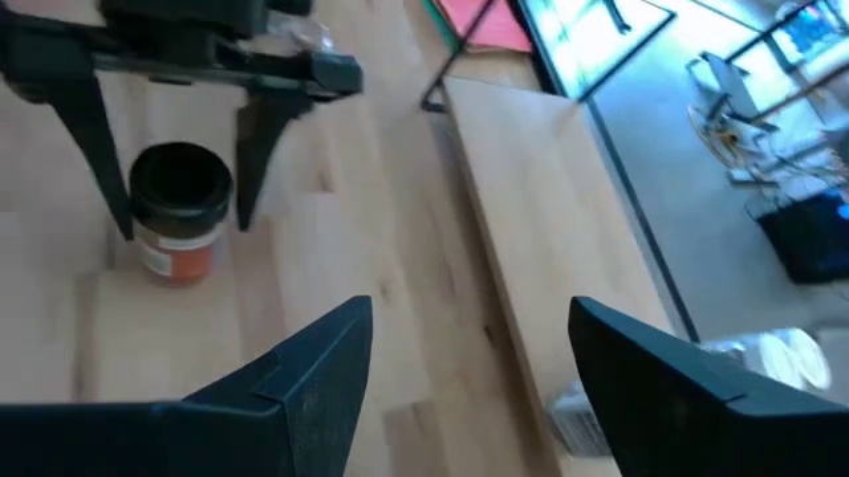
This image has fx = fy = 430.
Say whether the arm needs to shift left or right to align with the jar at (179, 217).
left
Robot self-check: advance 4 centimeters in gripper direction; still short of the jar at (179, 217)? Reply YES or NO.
YES
